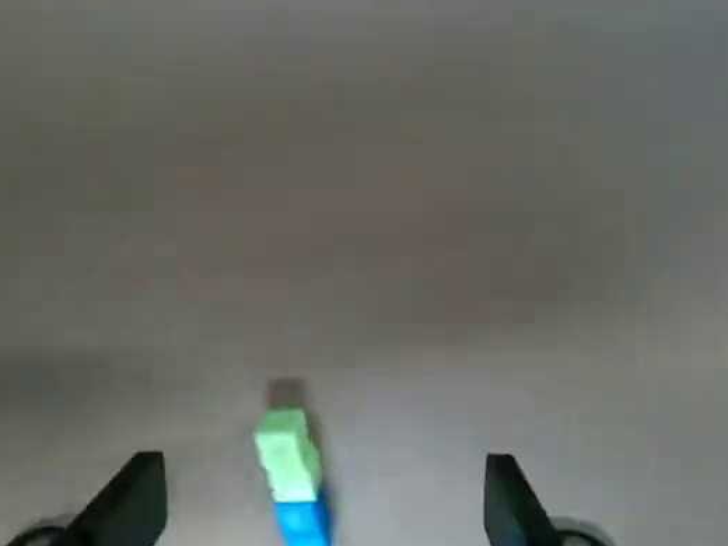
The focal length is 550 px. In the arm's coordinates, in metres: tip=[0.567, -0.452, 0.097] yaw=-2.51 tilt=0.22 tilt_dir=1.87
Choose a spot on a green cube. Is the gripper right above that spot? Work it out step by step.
Green cube: pixel (287, 444)
Going straight down, the gripper lands at: (359, 324)
Gap right in the picture: about -0.033 m
Gap up in the picture: about -0.054 m
Picture right, in the arm's axes = (cos(yaw), sin(yaw)) = (cos(-2.51), sin(-2.51)) = (-0.807, -0.590)
Picture up, in the arm's axes = (-sin(yaw), cos(yaw)) = (0.590, -0.807)
Move = gap right * picture right + gap up * picture up = -0.033 * (-0.807, -0.590) + (-0.054) * (0.590, -0.807) = (-0.005, 0.063) m
Target = tip + move = (0.567, -0.452) + (-0.005, 0.063) = (0.562, -0.389) m
Length of the move = sqrt((-0.005)^2 + 0.063^2) = 0.063 m
Lined up (within 0.02 m)? 0.063 >= 0.02, so no
